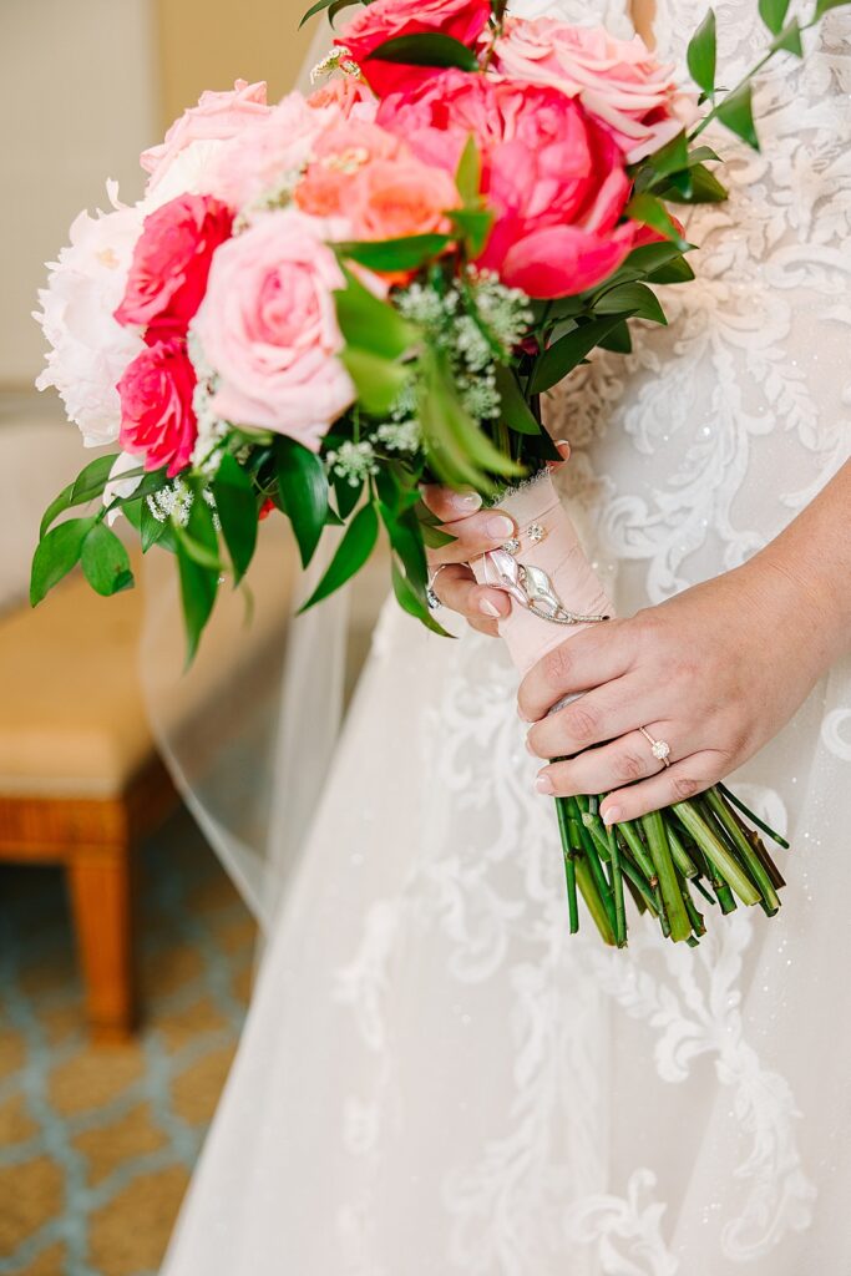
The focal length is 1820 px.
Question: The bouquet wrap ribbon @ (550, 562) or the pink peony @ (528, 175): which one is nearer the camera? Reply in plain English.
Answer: In this photo, of the bouquet wrap ribbon @ (550, 562) and the pink peony @ (528, 175), the one closer to the camera is the pink peony.

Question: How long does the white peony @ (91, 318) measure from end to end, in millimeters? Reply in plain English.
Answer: In real life, the white peony @ (91, 318) is about 129 millimeters long.

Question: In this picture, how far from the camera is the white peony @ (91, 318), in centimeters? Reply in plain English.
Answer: Relative to the camera, the white peony @ (91, 318) sits at a depth of 88.4 centimeters.

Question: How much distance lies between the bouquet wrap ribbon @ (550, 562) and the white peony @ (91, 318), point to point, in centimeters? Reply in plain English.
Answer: The bouquet wrap ribbon @ (550, 562) and the white peony @ (91, 318) are 26.5 centimeters apart.

